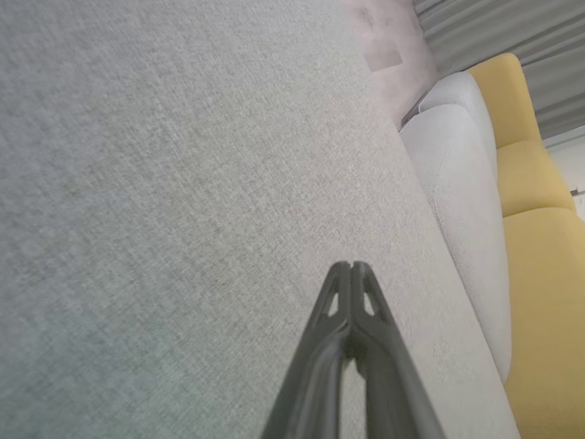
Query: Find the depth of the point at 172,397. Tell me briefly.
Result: 12.8cm or so.
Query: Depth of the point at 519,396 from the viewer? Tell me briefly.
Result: Depth: 69.7cm.
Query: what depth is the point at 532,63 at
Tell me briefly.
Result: Roughly 280.0cm.
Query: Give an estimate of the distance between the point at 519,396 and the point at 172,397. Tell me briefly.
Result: The distance is about 89.2cm.
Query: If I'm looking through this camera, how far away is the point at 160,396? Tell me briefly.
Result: Approximately 12.6cm.
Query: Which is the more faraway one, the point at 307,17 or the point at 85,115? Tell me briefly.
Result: I'd go with the point at 307,17.
